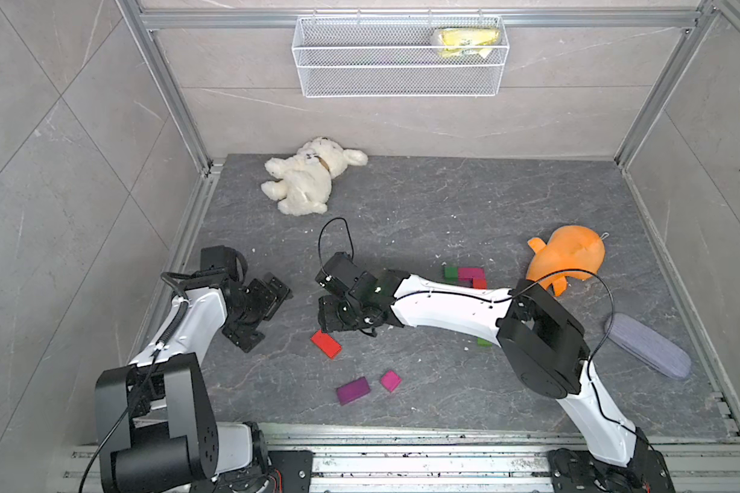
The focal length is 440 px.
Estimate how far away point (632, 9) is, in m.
0.941
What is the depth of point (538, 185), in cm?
118.0
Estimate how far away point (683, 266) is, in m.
1.067
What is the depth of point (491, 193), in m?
1.160
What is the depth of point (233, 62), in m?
1.038
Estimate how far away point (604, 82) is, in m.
1.083
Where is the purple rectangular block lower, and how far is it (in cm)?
(352, 390), 84.3 cm
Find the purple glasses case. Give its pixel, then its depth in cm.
(635, 336), 87.6 cm
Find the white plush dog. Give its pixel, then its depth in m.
(301, 184), 1.046 m
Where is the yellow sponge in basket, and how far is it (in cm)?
(459, 41), 86.4 cm
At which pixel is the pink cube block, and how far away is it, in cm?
(391, 380), 84.7 cm
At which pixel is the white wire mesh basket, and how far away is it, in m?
(377, 62), 0.902 m
